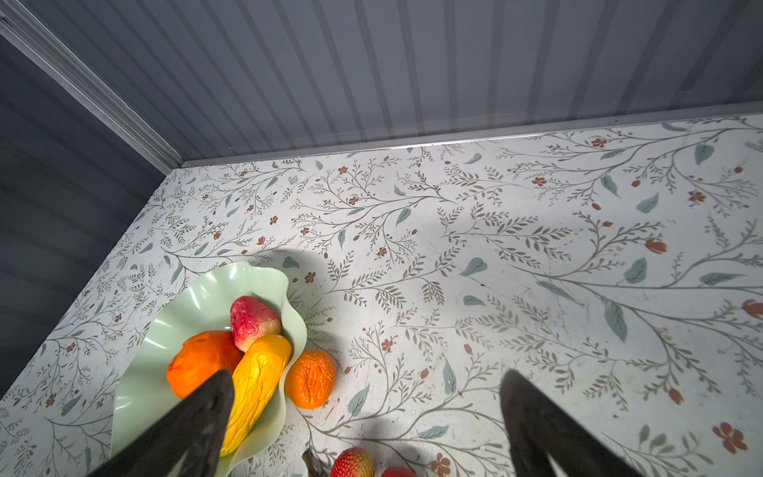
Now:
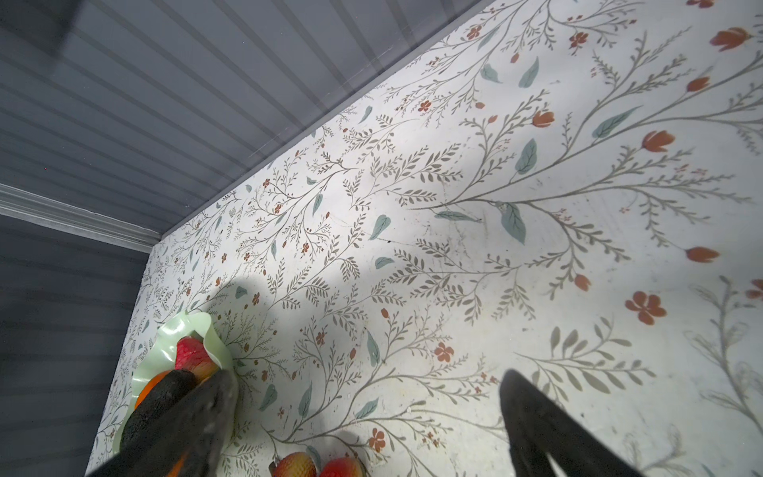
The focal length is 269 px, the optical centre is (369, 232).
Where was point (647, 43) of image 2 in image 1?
[756, 229]
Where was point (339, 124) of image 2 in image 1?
[441, 154]
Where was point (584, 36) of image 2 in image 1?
[703, 197]
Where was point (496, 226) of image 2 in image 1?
[599, 316]
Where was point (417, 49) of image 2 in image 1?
[532, 126]
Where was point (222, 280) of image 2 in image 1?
[267, 242]
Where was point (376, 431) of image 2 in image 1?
[441, 456]
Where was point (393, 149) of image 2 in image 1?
[500, 204]
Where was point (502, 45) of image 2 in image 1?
[625, 167]
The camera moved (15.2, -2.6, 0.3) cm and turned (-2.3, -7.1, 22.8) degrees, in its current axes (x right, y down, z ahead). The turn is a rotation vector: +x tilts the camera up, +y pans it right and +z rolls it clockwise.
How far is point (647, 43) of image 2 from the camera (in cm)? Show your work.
Same point in image 1: (756, 229)
Lens distortion: small, but non-square pixels can throw off triangulation
Depth by eye ≈ 20.0 cm
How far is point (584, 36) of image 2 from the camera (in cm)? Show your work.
Same point in image 1: (703, 197)
Lens distortion: small, but non-square pixels can throw off triangulation
Depth by eye ≈ 22.9 cm
